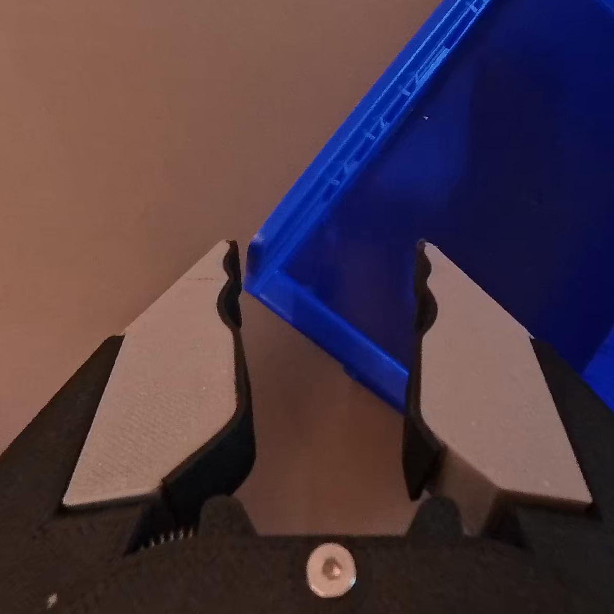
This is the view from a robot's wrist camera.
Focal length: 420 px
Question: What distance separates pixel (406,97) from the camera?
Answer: Depth: 6.7in.

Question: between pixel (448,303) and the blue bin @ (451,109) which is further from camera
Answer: I'd go with the blue bin @ (451,109).

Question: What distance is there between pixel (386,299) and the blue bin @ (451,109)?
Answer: Somewhere around 4.7in.

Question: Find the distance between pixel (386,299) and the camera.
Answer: I'd estimate 9.2in.

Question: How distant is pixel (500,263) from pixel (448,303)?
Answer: Estimated: 6.5in.

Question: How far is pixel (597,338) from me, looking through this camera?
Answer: 9.9in, roughly.

